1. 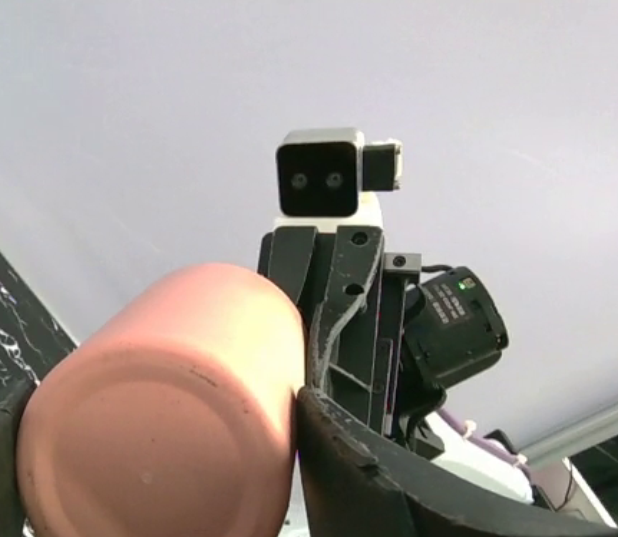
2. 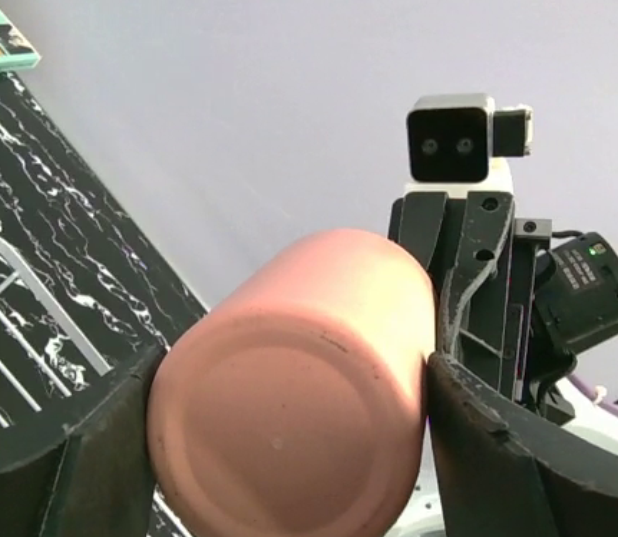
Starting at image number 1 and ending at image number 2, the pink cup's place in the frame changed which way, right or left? Right
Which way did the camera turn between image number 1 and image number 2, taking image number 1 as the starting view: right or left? Left
